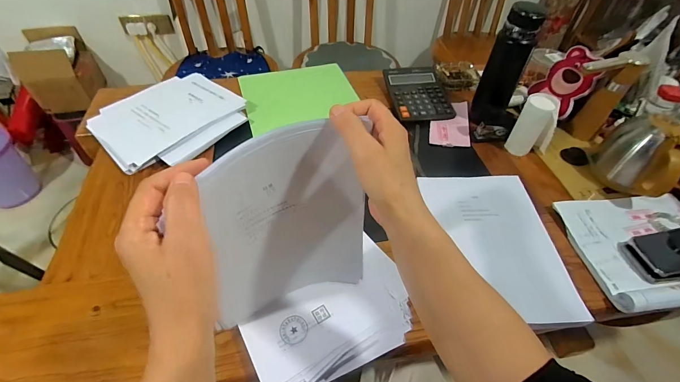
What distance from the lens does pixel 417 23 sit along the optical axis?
1.842m

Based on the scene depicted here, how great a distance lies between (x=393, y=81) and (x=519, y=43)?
0.323m

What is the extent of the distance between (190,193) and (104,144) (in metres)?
0.665

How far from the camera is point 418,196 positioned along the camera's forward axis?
0.284 m

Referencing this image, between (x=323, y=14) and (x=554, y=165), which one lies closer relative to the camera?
(x=554, y=165)

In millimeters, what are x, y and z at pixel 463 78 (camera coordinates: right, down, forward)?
(376, -344, 999)

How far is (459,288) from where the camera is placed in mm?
275

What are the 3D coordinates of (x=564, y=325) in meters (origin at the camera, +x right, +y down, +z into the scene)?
(0.332, 0.200, 0.487)

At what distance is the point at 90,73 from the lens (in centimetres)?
146.5

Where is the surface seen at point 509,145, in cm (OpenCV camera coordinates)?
(41.1, -11.1, 79.7)

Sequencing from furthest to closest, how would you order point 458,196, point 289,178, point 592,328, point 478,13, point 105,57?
point 478,13, point 105,57, point 592,328, point 458,196, point 289,178

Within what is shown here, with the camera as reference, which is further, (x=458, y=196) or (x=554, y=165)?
(x=554, y=165)

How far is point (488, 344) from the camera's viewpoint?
26.6 centimetres

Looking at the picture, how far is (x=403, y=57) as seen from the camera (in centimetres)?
197.2

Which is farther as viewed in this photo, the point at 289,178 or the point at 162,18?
the point at 162,18

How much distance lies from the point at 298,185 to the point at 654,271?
2.052 feet

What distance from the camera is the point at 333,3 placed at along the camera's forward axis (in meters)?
1.532

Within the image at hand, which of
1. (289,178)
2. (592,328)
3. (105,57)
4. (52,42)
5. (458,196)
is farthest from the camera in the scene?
(105,57)

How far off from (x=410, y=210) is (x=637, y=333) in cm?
139.7

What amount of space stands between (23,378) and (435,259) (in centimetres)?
59.6

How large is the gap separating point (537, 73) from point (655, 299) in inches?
28.68

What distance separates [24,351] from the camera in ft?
1.602

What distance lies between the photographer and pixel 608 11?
6.546ft
